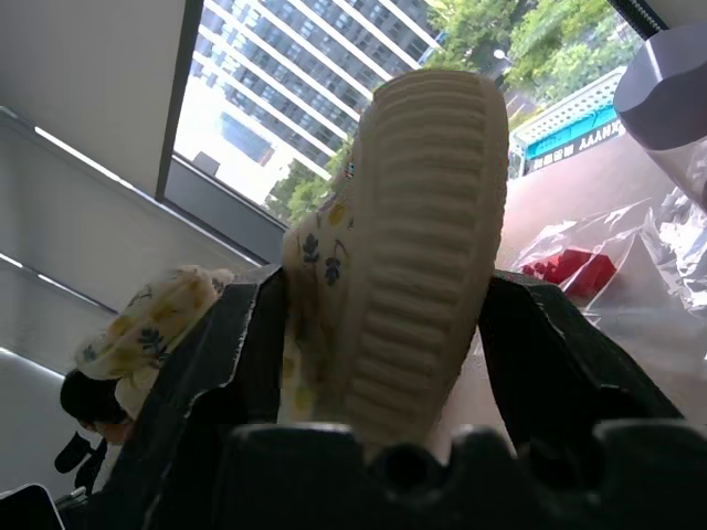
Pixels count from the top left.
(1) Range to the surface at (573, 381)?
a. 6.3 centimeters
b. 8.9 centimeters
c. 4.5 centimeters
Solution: a.
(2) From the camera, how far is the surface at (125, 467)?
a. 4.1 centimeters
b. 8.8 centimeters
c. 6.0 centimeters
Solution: c.
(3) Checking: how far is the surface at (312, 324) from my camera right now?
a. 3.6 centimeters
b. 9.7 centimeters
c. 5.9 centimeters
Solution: b.
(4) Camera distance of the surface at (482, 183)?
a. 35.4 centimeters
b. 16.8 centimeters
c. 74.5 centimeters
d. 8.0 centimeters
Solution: d.
